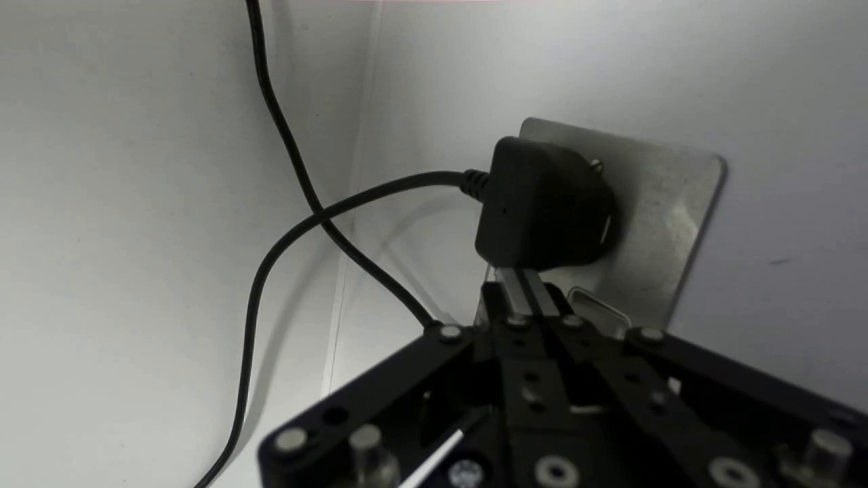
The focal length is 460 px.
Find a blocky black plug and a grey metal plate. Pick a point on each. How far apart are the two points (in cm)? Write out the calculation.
Blocky black plug: at (550, 222), depth ≈ 15.9 cm
Grey metal plate: at (664, 177), depth ≈ 14.4 cm
Difference across the image ≈ 3.4 cm
Depth difference = 15.9 − 14.4 = 1.5 cm
Straight-line distance = √(difference across the image² + depth difference²) = √(3.4² + 1.5²) = 3.7 cm
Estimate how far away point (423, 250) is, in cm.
26.9
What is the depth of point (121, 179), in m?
0.271
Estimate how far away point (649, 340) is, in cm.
11.6
